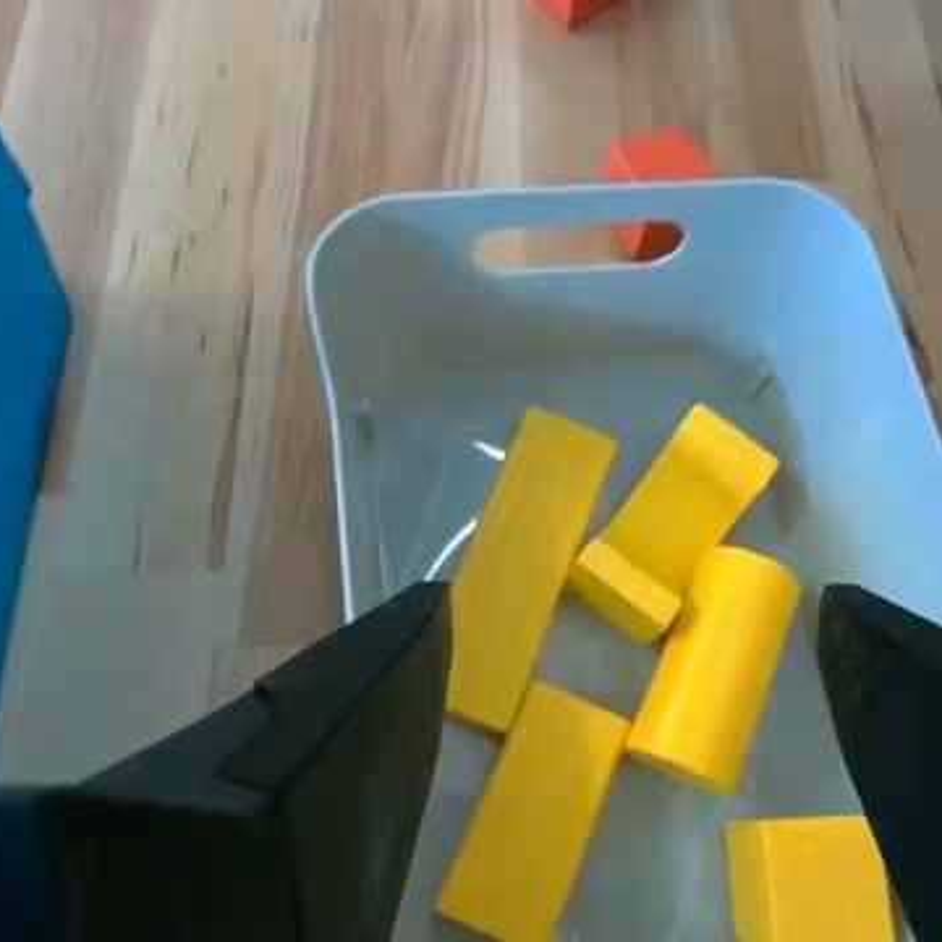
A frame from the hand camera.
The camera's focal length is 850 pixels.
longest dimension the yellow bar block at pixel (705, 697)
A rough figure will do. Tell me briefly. Lengthwise, the yellow bar block at pixel (705, 697) comes in at around 6 cm.
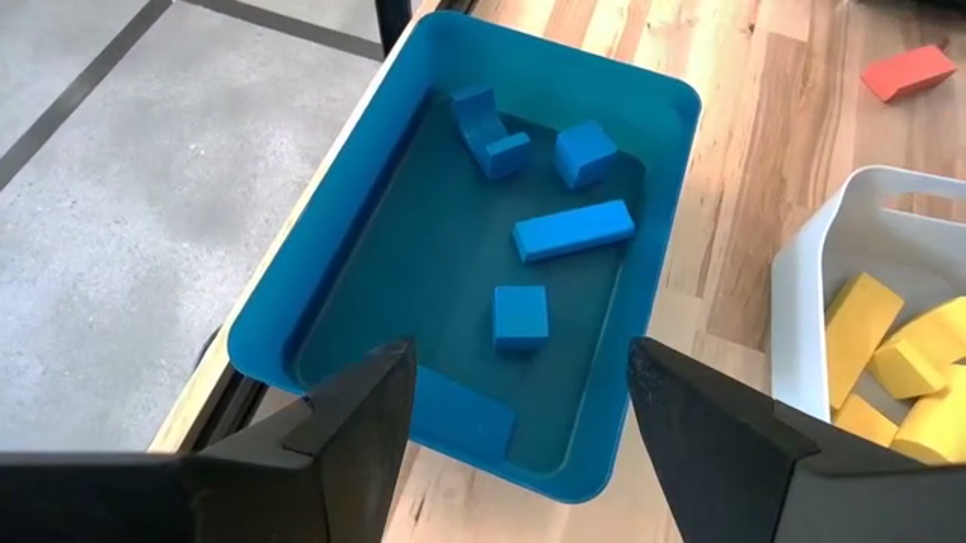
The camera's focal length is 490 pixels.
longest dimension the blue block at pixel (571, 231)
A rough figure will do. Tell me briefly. Lengthwise, the blue block at pixel (571, 231) comes in at around 8 cm.
